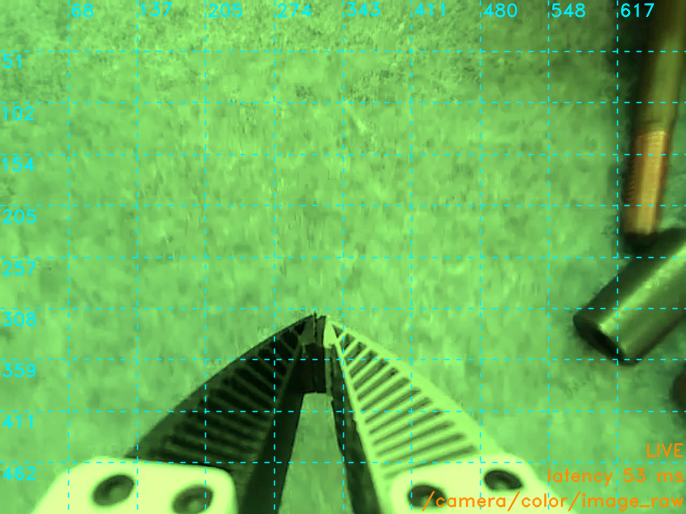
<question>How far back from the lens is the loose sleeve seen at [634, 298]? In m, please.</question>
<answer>About 0.112 meters.</answer>
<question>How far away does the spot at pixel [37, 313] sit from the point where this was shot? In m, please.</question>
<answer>About 0.134 meters.</answer>
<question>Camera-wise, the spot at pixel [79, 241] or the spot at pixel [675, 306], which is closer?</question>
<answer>The spot at pixel [675, 306], I think.</answer>
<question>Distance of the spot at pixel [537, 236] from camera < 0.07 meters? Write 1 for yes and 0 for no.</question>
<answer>0</answer>
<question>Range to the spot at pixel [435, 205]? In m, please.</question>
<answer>Depth: 0.130 meters.</answer>
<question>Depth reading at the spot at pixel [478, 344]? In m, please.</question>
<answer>It's 0.126 meters away.</answer>
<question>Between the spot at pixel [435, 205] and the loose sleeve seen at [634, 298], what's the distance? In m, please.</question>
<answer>That's roughly 0.052 meters.</answer>
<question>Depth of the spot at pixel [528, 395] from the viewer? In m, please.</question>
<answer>About 0.125 meters.</answer>
